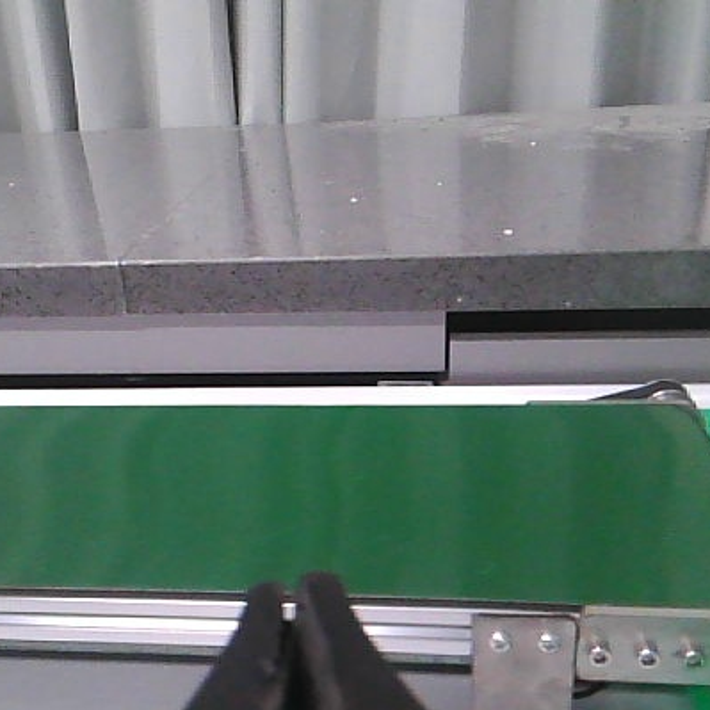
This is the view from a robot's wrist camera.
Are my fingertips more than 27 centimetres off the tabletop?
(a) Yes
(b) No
b
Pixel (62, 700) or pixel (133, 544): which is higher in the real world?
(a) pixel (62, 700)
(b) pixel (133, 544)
b
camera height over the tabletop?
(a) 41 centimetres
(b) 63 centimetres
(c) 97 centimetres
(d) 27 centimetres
d
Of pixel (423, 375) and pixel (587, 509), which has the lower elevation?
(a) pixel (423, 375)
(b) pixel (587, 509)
a
